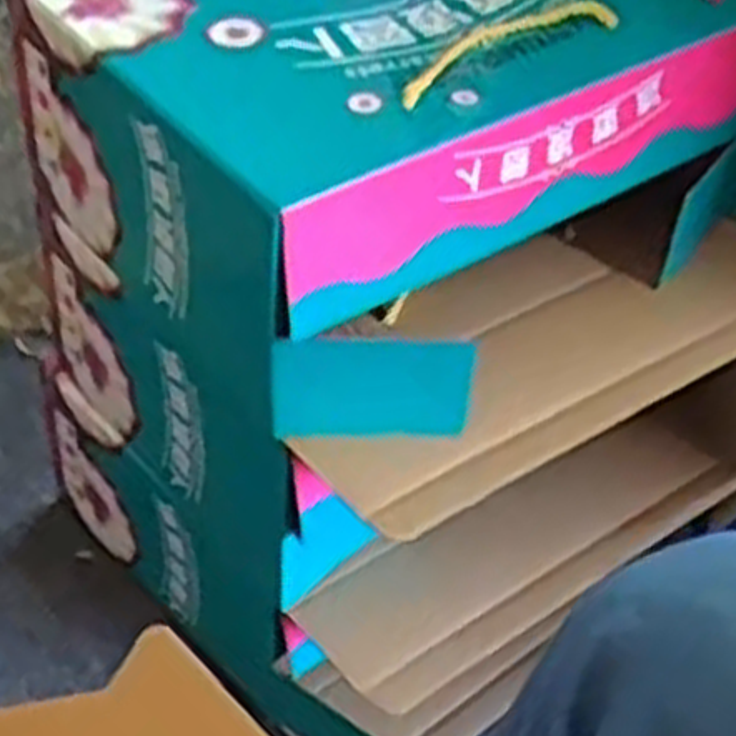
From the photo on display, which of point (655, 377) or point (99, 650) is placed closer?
point (655, 377)

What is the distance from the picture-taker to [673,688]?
1.186ft

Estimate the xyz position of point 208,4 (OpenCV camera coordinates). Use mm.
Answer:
(-81, -185, 679)

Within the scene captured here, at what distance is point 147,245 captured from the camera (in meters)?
0.686

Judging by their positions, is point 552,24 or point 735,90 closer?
point 552,24

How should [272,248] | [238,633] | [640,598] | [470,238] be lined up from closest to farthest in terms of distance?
[640,598] → [272,248] → [470,238] → [238,633]

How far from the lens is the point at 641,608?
14.77 inches

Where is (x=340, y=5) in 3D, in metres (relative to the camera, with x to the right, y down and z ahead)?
(-0.014, -0.185, 0.686)

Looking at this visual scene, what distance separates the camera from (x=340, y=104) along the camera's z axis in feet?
2.064

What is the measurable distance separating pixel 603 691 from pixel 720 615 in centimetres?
4.1

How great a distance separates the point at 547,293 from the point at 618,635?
419 millimetres

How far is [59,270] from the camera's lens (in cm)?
80.4

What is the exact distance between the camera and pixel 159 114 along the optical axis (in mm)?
618

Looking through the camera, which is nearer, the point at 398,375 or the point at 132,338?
the point at 398,375

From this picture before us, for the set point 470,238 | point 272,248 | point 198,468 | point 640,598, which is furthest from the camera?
point 198,468

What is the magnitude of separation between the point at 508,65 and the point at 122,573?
471 millimetres

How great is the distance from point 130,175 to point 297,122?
10.1cm

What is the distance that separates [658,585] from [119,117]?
388mm

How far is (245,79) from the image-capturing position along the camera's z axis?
63.5 centimetres

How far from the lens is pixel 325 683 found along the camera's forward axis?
2.574ft

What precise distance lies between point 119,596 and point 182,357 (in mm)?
290

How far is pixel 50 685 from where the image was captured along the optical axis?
2.909 ft

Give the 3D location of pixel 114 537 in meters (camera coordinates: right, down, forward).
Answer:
(-0.182, 0.121, 0.934)
